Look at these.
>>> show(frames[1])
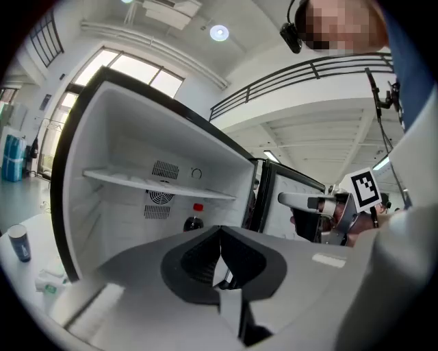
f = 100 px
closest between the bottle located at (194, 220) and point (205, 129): Point (205, 129).
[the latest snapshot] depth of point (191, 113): 15 cm.
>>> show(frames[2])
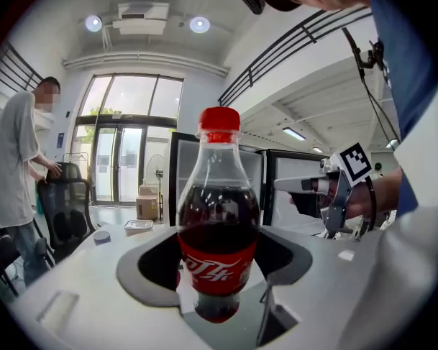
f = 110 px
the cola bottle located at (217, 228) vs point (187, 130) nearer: The cola bottle located at (217, 228).
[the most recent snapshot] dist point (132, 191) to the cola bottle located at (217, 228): 391 cm.
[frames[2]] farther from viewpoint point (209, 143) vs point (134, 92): Point (134, 92).
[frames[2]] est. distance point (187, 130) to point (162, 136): 83 cm.
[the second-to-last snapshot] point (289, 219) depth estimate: 31 cm.
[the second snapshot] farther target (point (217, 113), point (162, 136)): Point (162, 136).
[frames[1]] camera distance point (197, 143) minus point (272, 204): -6 cm.
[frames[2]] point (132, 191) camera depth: 285 cm.
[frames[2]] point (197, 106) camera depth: 303 cm.
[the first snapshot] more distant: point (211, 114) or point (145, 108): Point (211, 114).
